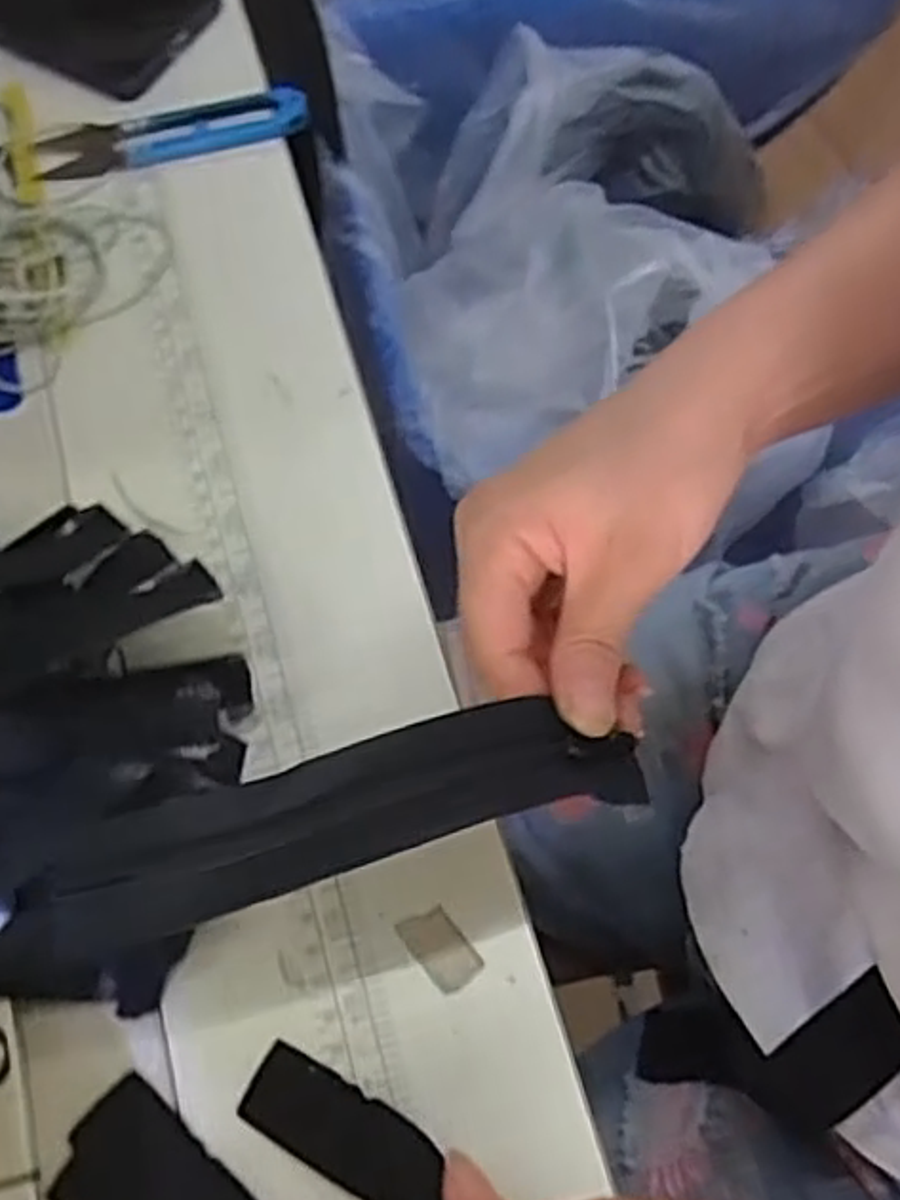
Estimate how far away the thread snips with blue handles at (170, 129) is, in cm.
46.3
